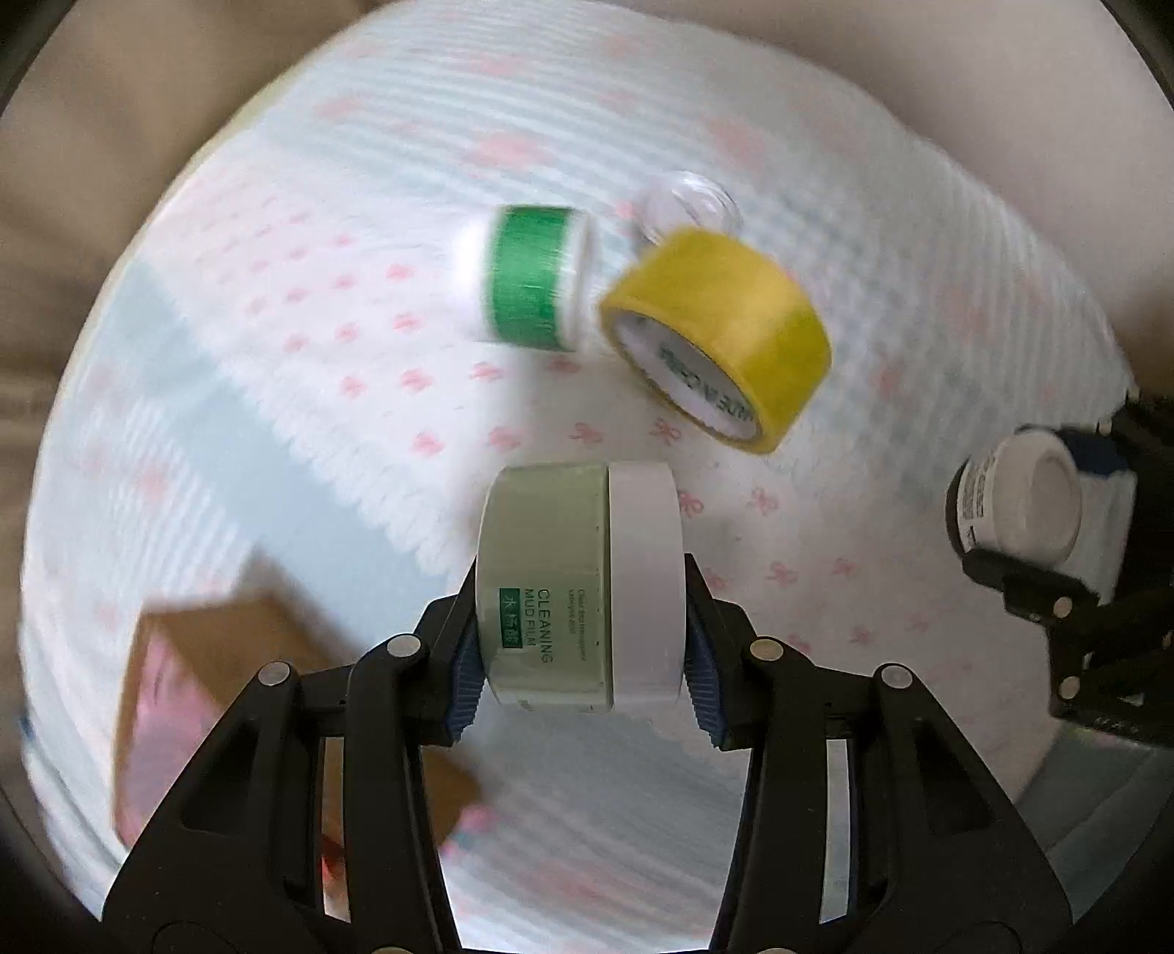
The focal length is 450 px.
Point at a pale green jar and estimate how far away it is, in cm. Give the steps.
Location: (577, 580)
Edges: (475, 589), (683, 584)
Apparent span = √((683 − 475)² + (589 − 584)²) = 208 px
Real span ≈ 4.4 cm
Depth = focal length × real span / apparent span = 450 × 4.4 / 208 = 9.5 cm
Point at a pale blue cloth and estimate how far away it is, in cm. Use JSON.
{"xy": [243, 412], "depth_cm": 24.5}
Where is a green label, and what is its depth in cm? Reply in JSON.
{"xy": [529, 276], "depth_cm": 19.7}
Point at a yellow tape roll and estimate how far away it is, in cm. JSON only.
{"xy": [723, 338], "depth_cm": 15.5}
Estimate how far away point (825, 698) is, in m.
0.064
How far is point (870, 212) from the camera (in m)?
0.247
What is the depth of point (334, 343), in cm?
25.1
